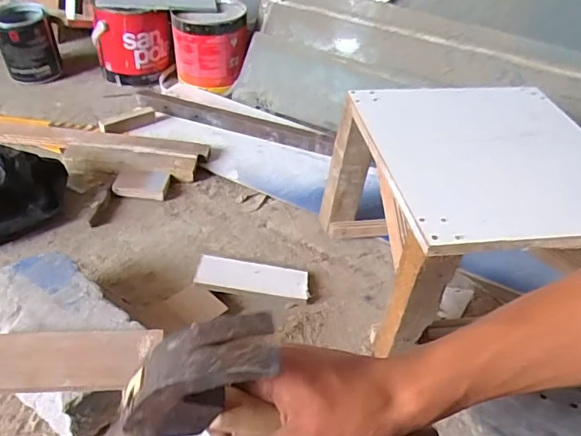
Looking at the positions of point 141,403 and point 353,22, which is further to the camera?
point 353,22

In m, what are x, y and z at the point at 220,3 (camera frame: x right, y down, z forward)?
(-0.138, -0.421, 0.999)

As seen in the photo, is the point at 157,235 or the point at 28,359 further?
the point at 157,235

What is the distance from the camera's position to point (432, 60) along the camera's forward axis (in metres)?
0.925

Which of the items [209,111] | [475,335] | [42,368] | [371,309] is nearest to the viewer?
[475,335]

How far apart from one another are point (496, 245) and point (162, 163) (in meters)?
0.537

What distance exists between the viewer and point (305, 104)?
0.969 meters

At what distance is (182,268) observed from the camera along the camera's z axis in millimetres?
681

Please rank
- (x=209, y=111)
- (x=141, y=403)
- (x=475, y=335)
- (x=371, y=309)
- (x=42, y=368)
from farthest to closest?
(x=209, y=111) > (x=371, y=309) > (x=42, y=368) > (x=475, y=335) > (x=141, y=403)

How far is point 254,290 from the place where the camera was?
0.645m

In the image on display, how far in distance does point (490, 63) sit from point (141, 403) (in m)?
0.849

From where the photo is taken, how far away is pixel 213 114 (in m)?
0.922

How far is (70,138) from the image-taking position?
0.861m

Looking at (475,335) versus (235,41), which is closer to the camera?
(475,335)

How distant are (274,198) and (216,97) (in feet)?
1.030

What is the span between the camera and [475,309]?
2.204 feet

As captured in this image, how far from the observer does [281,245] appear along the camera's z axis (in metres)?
0.743

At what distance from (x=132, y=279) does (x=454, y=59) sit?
26.13 inches

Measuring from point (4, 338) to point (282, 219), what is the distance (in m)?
0.414

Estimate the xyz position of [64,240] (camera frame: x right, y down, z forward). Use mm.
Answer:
(-313, 32, 704)

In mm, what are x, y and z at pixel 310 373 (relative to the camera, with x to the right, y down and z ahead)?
(11, 87, 287)

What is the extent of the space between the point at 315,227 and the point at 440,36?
438 mm

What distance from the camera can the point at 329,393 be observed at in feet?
0.919
